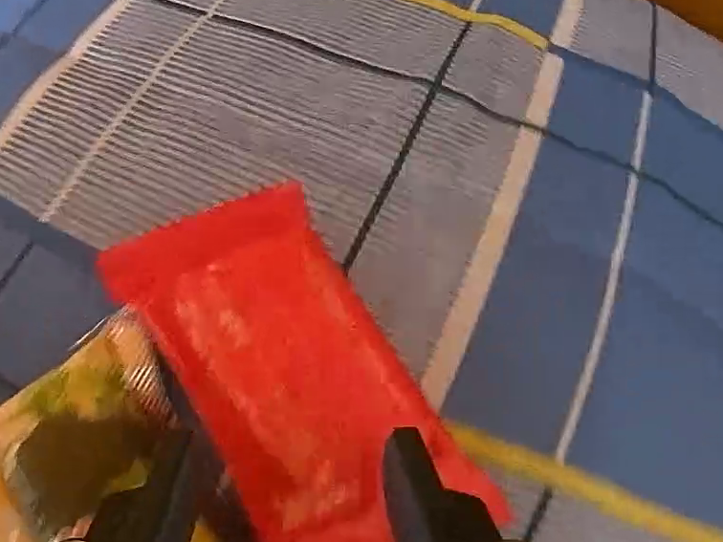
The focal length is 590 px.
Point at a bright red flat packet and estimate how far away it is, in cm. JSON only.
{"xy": [275, 383], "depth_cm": 14.1}
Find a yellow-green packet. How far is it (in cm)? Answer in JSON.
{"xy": [75, 441], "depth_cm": 12.7}
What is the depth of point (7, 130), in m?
0.195
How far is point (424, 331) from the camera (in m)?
0.160
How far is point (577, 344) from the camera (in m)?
0.155
